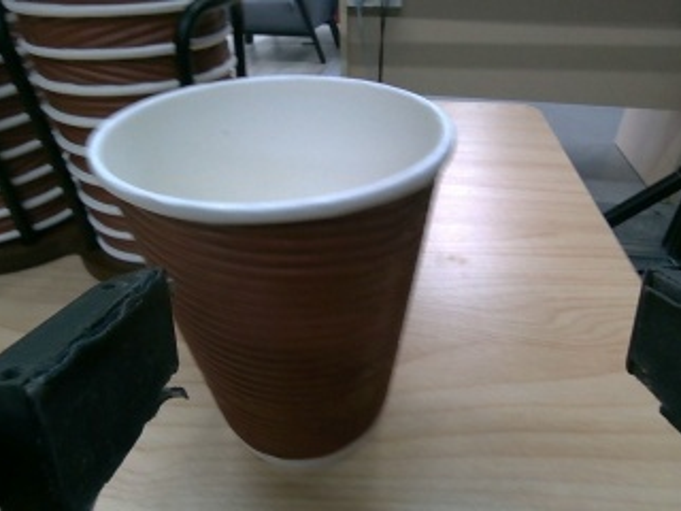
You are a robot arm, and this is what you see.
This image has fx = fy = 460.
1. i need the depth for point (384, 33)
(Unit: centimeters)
147.6 centimeters
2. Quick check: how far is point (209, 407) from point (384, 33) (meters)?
1.523 meters
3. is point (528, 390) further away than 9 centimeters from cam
Yes
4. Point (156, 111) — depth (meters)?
0.136 meters
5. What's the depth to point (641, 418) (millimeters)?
167 millimeters
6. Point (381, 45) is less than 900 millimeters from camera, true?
No
